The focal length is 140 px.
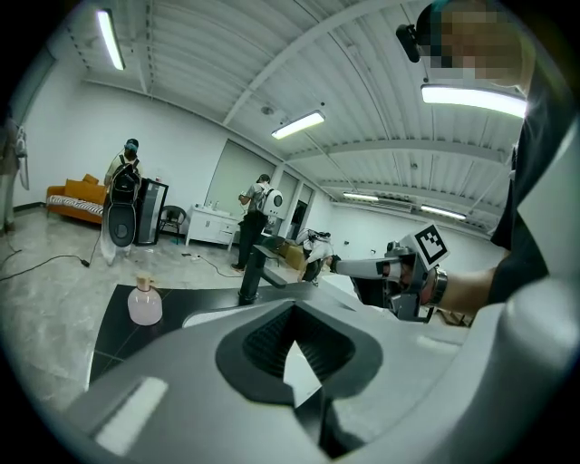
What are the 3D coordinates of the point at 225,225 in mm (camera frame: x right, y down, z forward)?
(-1399, -174, 2724)

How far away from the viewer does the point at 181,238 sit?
2.486 metres

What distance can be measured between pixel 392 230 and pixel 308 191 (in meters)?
3.221

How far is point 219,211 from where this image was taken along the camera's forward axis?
9.621 feet

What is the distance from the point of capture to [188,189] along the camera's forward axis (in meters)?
2.466

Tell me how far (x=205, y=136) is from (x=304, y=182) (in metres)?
3.176

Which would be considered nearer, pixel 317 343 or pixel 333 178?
pixel 317 343

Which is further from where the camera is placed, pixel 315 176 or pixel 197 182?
pixel 315 176

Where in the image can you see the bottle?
[143,304]

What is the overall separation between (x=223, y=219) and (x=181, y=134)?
6.823ft

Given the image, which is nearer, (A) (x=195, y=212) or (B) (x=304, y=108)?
(B) (x=304, y=108)

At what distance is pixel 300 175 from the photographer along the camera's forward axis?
4.308 metres

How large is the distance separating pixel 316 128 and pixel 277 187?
2056mm

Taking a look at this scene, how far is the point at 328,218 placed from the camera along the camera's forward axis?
5.572m

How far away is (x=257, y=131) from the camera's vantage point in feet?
8.814

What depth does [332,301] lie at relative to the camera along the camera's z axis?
0.581 m

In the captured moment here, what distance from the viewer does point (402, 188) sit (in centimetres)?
276.7

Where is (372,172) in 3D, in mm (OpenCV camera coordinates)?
(1971, -1490, 2901)
